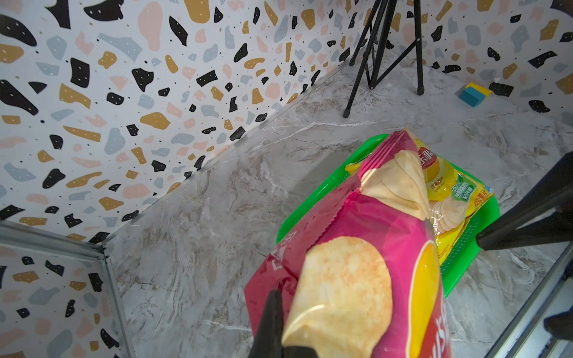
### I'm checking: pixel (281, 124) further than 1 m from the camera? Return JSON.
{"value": false}

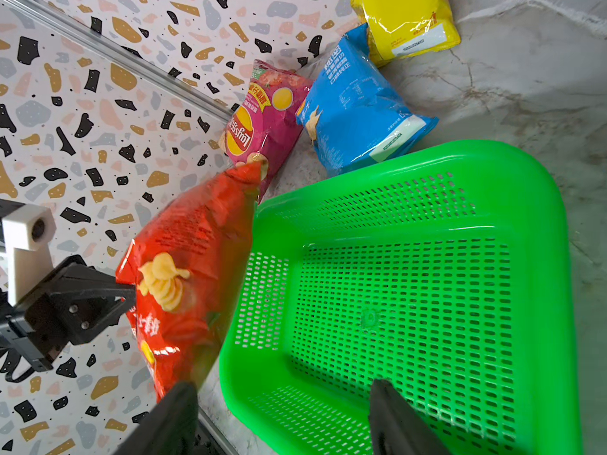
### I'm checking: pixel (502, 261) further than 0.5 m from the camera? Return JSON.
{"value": false}

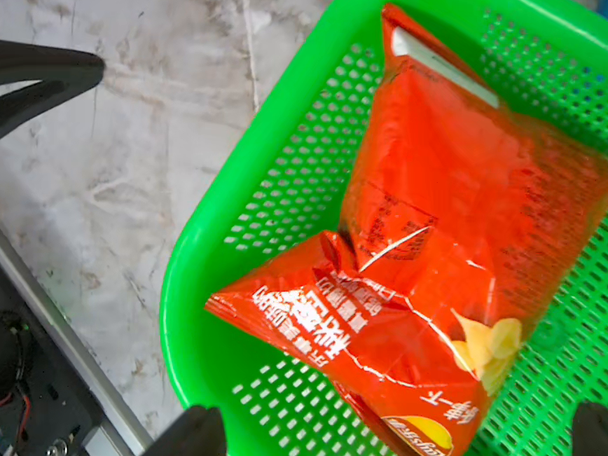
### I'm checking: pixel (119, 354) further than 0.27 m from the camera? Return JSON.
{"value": true}

